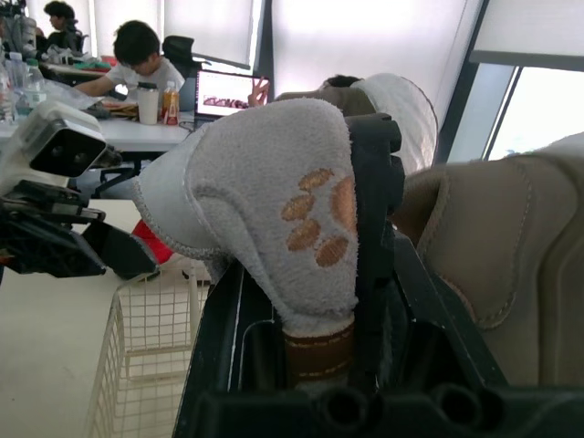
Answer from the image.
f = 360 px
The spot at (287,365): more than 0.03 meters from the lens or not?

Yes.

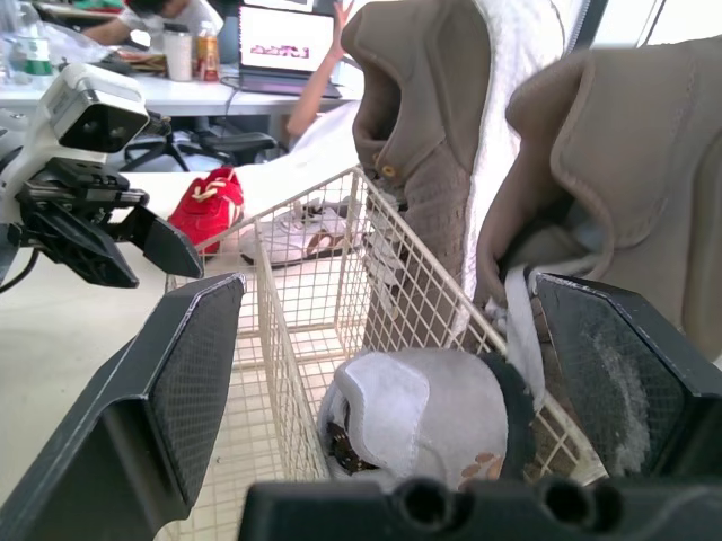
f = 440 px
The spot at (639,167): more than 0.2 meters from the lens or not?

No.

